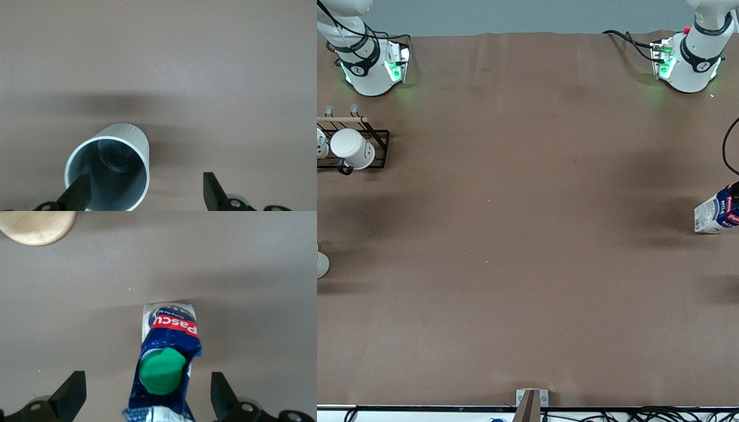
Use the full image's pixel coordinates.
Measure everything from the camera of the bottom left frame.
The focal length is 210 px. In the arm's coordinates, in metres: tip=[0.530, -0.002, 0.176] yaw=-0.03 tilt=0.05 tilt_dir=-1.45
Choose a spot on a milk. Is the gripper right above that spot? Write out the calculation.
Milk: at (168, 335)
Going straight down, the gripper lands at: (148, 384)
Error right in the image ~ 0.016 m
Error up in the image ~ 0.036 m
Image right, in the arm's axes = (cos(yaw), sin(yaw)) = (cos(-0.03), sin(-0.03)) = (1.000, -0.030)
Image up, in the arm's axes = (-sin(yaw), cos(yaw)) = (0.030, 1.000)
Move = error right * image right + error up * image up = 0.016 * (1.000, -0.030) + 0.036 * (0.030, 1.000) = (0.017, 0.036) m
New position = tip + move = (0.530, -0.002) + (0.017, 0.036) = (0.547, 0.034) m
Length of the move = sqrt(0.017**2 + 0.036**2) = 0.040 m
Lined up (within 0.02 m)? 0.040 >= 0.02, so no
